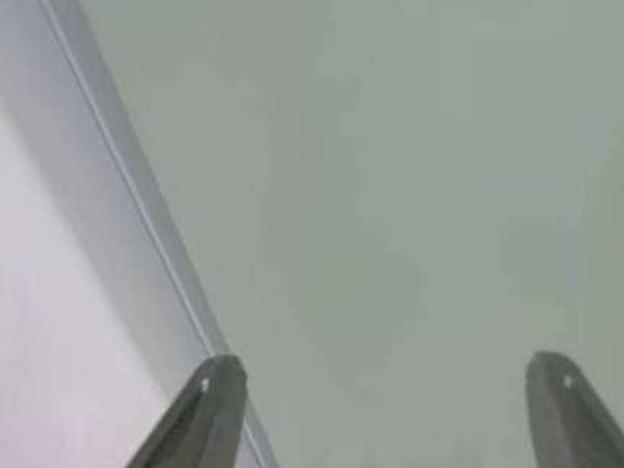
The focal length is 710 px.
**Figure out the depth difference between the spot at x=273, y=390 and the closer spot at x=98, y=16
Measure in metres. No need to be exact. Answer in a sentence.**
Taking the spot at x=98, y=16 as the reference, the spot at x=273, y=390 is farther away by 0.09 m.

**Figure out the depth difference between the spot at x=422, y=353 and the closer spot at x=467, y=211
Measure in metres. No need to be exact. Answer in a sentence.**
Taking the spot at x=467, y=211 as the reference, the spot at x=422, y=353 is farther away by 0.04 m.

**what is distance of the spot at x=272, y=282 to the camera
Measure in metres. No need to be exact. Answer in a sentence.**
In this image, the depth of the spot at x=272, y=282 is roughly 0.31 m.

